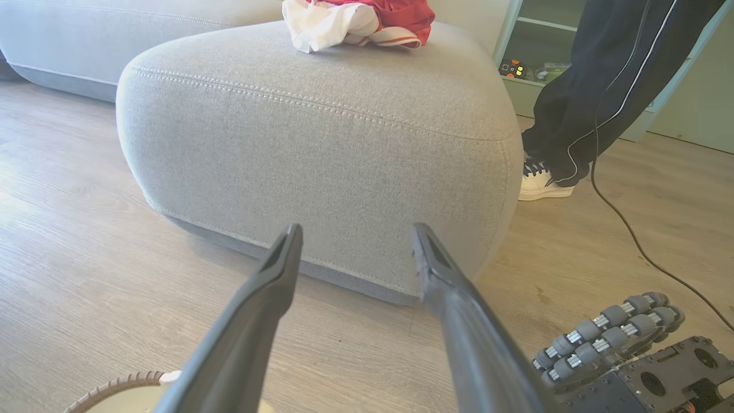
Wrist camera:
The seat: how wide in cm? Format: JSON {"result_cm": 32.1}
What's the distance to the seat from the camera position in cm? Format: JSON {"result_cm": 30.5}
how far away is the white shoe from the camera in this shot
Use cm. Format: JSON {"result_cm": 83.9}
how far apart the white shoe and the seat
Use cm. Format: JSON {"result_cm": 78.9}
